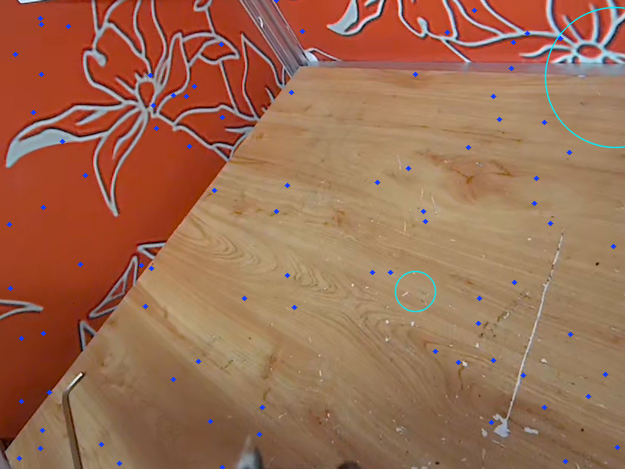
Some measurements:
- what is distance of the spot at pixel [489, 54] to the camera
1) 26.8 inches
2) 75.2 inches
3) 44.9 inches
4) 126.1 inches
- 1
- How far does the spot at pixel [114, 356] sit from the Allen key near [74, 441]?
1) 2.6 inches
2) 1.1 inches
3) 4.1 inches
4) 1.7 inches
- 3
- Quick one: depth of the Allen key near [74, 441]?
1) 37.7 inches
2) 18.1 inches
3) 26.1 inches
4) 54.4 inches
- 3
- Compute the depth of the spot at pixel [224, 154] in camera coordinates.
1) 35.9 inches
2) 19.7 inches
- 1
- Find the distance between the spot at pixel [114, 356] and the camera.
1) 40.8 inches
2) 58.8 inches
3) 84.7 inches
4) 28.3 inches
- 4
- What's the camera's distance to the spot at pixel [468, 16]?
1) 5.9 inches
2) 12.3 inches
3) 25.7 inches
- 3
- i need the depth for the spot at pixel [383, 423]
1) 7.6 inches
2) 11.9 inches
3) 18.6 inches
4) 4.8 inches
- 3
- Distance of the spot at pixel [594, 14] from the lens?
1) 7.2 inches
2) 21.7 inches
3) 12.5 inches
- 2
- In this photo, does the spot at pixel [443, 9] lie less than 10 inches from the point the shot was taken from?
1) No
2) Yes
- 1
